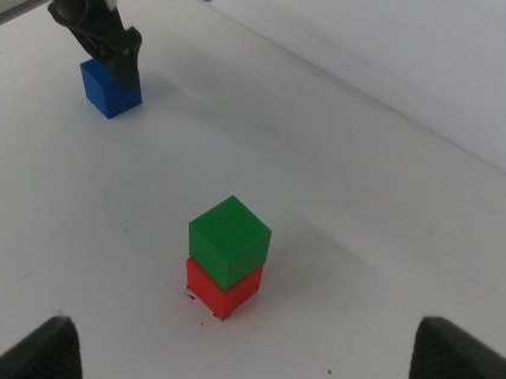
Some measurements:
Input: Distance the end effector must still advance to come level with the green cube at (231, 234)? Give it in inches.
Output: 12.0 in.
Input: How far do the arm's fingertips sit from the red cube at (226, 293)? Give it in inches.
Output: 14.1 in.
